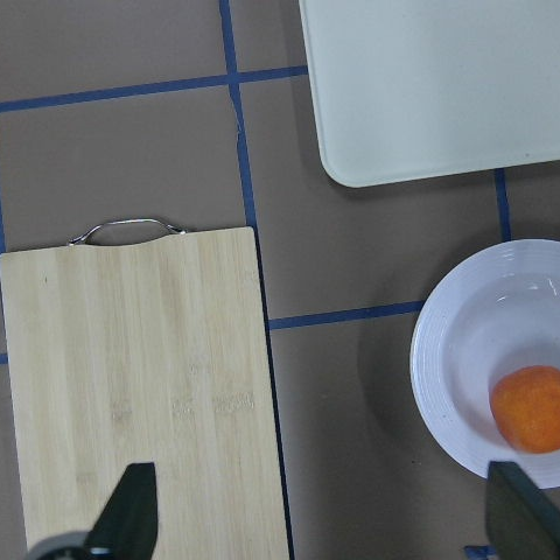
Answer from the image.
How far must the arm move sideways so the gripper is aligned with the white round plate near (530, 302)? 222 mm right.
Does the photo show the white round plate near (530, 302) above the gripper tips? Yes.
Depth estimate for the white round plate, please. 503 mm.
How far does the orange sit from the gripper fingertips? 357 mm.
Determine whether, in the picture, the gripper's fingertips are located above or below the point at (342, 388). Below.
